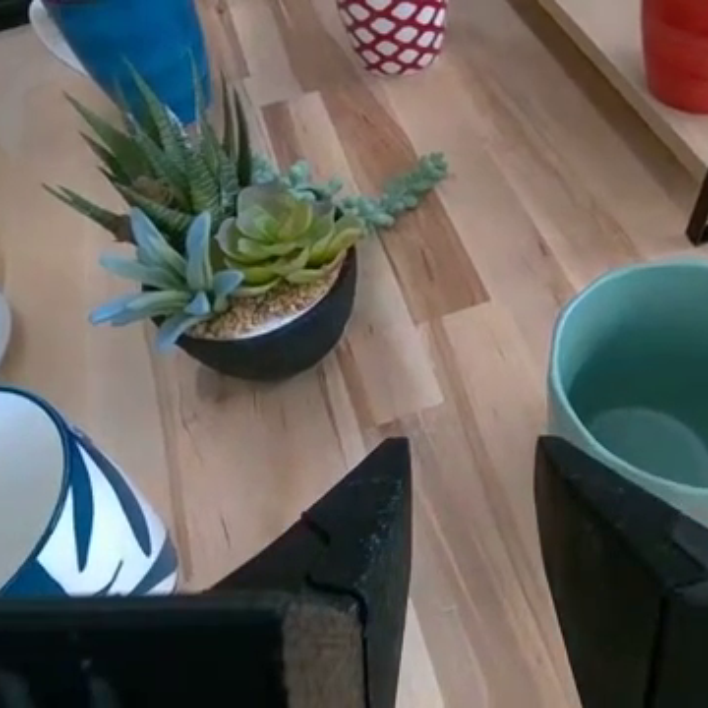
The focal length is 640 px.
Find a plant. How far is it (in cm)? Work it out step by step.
Pixel: (286, 238)
Opposite edges: (220, 248), (354, 216)
Size in pixels = sqrt((354 - 220)^2 + (248 - 216)^2) = 138 px
Physical size: about 6.0 cm
Distance = focal length * physical size / size in pixels = 640 * 6.0 / 138 = 27.8 cm
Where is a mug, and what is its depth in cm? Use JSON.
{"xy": [693, 376], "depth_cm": 26.0}
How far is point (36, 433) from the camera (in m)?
0.217
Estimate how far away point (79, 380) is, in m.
0.342
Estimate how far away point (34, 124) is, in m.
0.478
